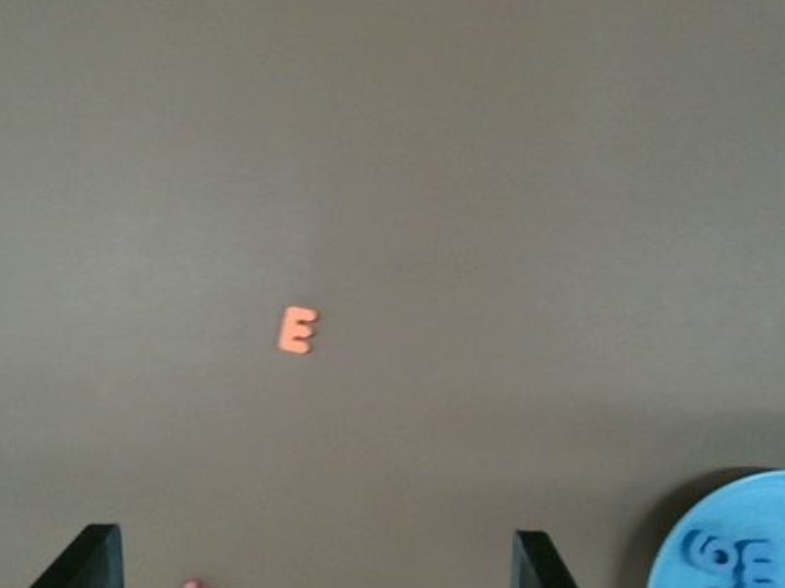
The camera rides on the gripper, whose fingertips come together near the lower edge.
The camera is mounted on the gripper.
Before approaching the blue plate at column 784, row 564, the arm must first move 31 centimetres right and 14 centimetres down.
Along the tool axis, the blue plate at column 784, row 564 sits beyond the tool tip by 28 centimetres.
